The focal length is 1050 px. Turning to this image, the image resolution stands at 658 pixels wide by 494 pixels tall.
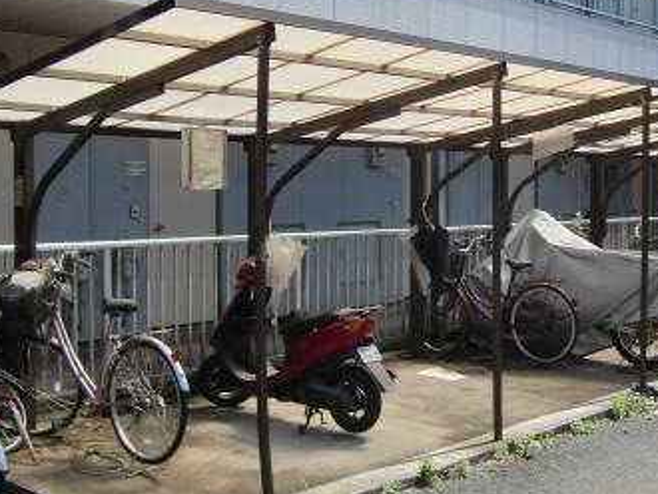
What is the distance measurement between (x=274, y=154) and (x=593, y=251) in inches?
133

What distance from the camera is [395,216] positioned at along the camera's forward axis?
12742 millimetres

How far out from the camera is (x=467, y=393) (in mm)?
8026

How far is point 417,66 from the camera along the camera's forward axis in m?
6.24

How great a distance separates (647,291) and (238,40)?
4.77 meters

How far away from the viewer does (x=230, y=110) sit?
7276mm

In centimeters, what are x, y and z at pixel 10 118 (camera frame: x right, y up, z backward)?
(-201, 82, -679)

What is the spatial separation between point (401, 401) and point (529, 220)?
2.56 metres

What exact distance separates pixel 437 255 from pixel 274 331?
6.28ft

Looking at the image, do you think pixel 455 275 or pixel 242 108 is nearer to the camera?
pixel 242 108

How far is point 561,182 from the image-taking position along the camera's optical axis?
51.0 ft

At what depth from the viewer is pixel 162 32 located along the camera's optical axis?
16.6 feet

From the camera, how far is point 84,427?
22.4ft

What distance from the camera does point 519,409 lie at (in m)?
7.48

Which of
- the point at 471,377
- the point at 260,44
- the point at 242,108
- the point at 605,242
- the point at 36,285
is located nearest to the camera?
the point at 260,44

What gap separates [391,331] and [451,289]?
113 cm

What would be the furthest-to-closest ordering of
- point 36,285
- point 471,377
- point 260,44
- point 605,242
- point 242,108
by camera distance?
point 605,242, point 471,377, point 242,108, point 36,285, point 260,44

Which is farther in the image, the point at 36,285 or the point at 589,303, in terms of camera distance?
the point at 589,303

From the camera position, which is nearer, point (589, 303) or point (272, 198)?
point (272, 198)

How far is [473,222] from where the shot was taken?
45.0ft

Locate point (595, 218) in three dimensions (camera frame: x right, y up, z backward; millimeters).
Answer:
(2863, 309, -11115)

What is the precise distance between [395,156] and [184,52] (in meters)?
7.37

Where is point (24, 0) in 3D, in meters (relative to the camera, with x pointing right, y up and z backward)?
(-2.10, 1.71, -7.39)
